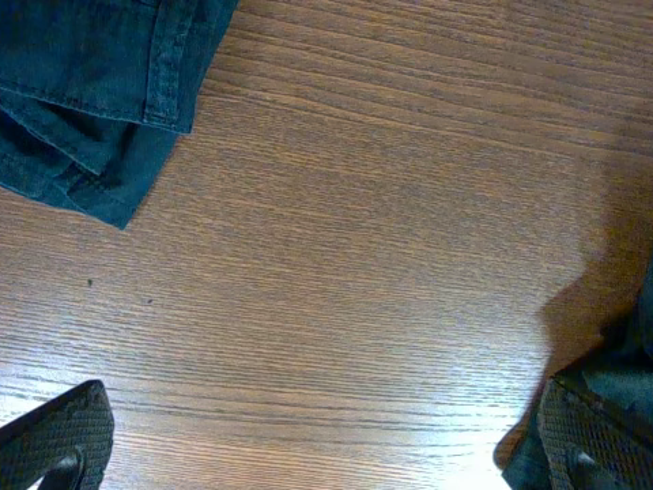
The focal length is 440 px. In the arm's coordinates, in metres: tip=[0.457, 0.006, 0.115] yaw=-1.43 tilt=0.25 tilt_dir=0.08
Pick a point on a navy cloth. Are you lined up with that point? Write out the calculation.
Navy cloth: pixel (45, 86)
Going straight down, the gripper lands at: (323, 264)
Error right in the image ≈ -0.102 m
Error up in the image ≈ 0.075 m
Image right, in the arm's axes = (cos(yaw), sin(yaw)) = (cos(-1.43), sin(-1.43)) = (0.140, -0.990)
Image up, in the arm's axes = (-sin(yaw), cos(yaw)) = (0.990, 0.140)
Move = error right × image right + error up × image up = -0.102 × (0.140, -0.990) + 0.075 × (0.990, 0.140) = (0.060, 0.111) m
Goal = tip + move = (0.457, 0.006) + (0.060, 0.111) = (0.517, 0.117) m
Distance to move = √(0.060² + 0.111²) = 0.126 m
Lined up (within 0.02 m)? 0.126 ≥ 0.02, so no
